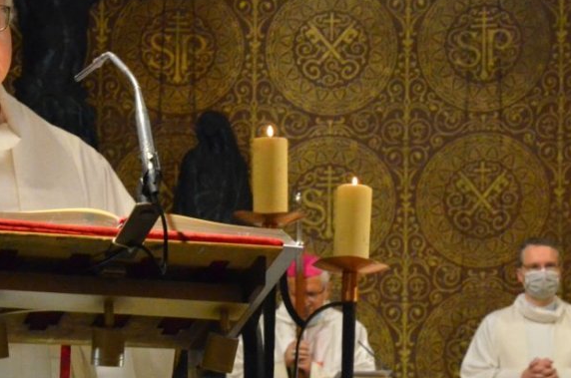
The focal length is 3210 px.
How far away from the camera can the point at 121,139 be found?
762 inches

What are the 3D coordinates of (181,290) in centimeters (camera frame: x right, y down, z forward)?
(-17, 16, 508)

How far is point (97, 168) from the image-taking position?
23.6 ft

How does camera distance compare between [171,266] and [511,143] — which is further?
[511,143]

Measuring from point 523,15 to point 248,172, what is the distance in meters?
1.88

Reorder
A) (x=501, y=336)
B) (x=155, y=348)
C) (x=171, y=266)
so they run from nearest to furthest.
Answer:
1. (x=171, y=266)
2. (x=155, y=348)
3. (x=501, y=336)

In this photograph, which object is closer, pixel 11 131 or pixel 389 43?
pixel 11 131

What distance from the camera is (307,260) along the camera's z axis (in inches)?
641

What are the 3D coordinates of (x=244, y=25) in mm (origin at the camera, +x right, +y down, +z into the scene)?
(-254, -1005, 19685)

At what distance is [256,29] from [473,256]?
2.01 m

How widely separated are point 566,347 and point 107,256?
41.8ft

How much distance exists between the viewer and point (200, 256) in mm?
4995

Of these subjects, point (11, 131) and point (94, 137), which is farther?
point (94, 137)

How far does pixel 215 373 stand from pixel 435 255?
13.3 m

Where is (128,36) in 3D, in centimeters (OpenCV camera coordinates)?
(-96, -93, 1948)

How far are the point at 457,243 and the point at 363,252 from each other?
13.1m

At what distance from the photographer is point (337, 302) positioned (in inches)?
250

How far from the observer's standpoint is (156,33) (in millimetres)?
19493

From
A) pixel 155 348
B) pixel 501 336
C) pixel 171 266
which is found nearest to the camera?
pixel 171 266

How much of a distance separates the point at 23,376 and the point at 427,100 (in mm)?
12979

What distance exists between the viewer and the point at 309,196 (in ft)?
63.9

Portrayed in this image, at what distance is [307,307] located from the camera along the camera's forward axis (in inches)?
673

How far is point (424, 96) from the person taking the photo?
19365 millimetres
